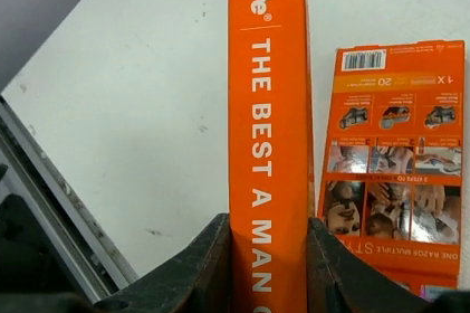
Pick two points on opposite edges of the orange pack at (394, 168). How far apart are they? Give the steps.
Real size ≈ 9.6 cm
Edges: (324, 167), (461, 170)
Size in the image = √((461 - 324)² + (170 - 167)²) = 137 px
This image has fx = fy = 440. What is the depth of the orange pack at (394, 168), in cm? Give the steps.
Depth = focal length × real size / size in the image = 440 × 9.6 / 137 = 30.8 cm
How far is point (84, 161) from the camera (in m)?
0.464
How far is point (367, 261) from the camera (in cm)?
30.0
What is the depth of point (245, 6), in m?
0.136
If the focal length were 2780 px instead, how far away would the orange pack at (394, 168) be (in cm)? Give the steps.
Depth = focal length × real size / size in the image = 2780 × 9.6 / 137 = 194.8 cm
